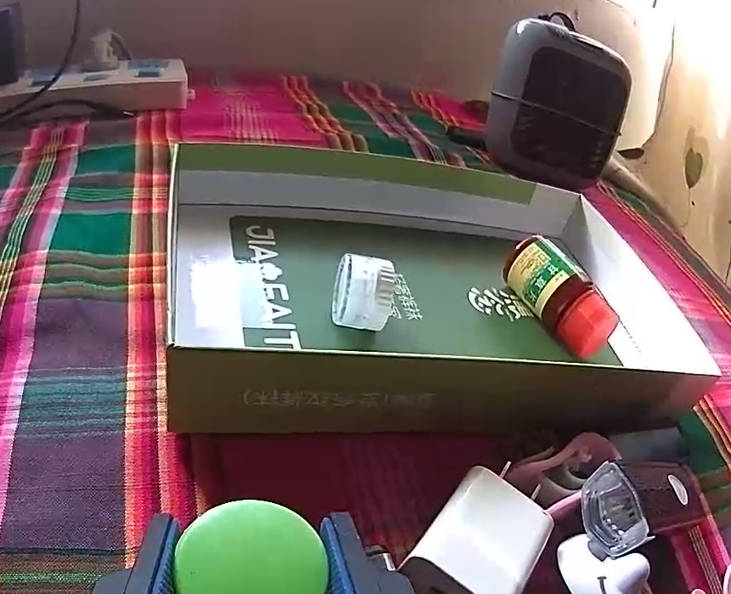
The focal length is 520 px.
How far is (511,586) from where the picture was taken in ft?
0.385

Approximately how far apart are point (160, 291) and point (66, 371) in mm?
53

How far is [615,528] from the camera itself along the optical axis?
136 millimetres

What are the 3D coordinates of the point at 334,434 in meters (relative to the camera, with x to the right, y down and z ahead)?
(-0.010, 0.044, 0.165)

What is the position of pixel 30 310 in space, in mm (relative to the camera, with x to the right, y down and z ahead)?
(-126, 1, 170)

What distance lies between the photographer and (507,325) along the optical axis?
0.238 meters

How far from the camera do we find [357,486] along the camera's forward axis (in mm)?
152

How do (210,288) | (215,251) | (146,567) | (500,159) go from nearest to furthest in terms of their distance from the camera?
(146,567), (210,288), (215,251), (500,159)

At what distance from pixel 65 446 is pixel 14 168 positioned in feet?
0.703

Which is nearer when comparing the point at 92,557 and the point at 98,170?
the point at 92,557

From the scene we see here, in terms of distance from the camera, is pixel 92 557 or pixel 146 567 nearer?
pixel 146 567

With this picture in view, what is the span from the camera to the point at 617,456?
0.566ft

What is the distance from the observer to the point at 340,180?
10.51 inches

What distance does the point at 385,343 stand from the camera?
0.203 metres

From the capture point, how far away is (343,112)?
0.436 m

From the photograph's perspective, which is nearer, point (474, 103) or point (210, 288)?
point (210, 288)

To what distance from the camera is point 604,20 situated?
54.3cm

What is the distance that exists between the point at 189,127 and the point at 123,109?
0.208 feet

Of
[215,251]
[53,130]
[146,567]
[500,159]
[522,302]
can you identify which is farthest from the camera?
[500,159]

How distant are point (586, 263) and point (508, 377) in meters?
0.177

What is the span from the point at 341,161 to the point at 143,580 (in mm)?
222

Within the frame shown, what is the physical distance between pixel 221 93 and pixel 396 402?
35.8 centimetres

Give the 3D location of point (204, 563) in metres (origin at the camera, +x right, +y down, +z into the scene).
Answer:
(-0.031, 0.053, 0.092)
